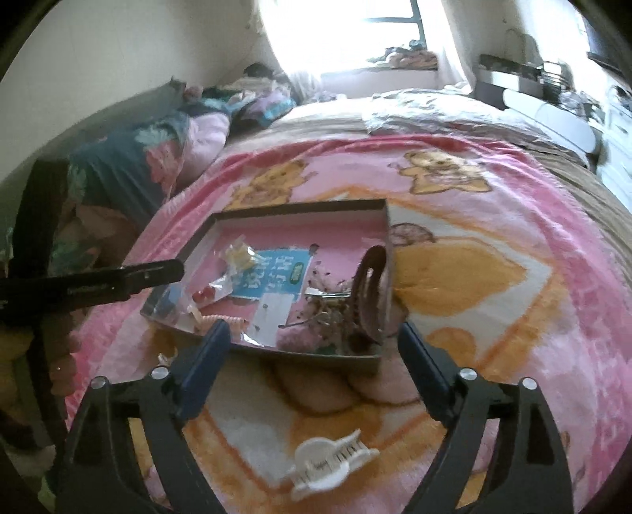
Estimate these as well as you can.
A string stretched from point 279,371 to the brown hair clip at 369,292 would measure 11.3 centimetres.
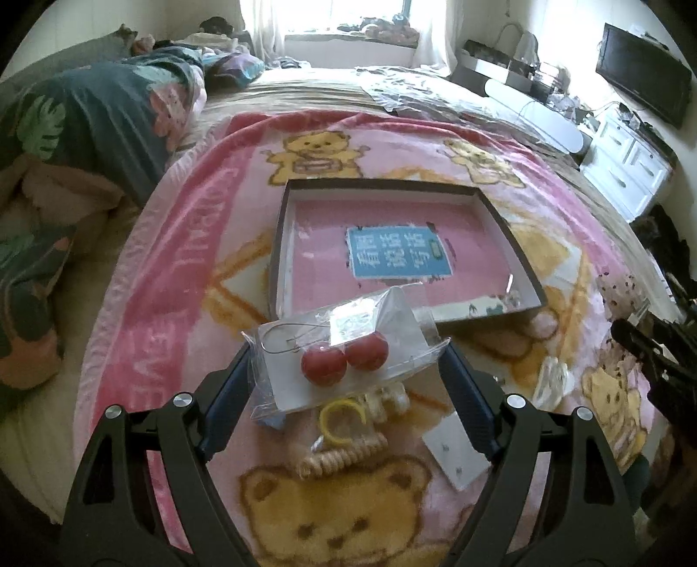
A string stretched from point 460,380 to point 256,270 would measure 26.1 centimetres.
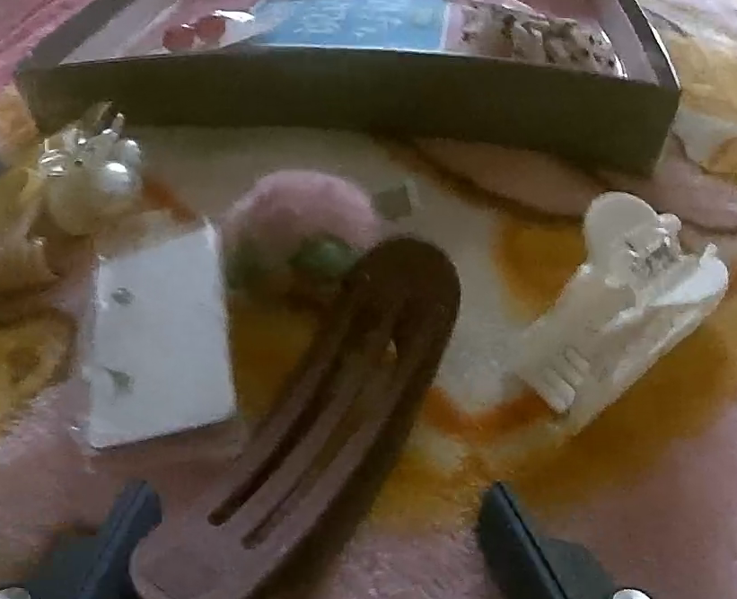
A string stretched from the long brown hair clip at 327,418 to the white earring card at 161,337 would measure 5.1 centimetres.
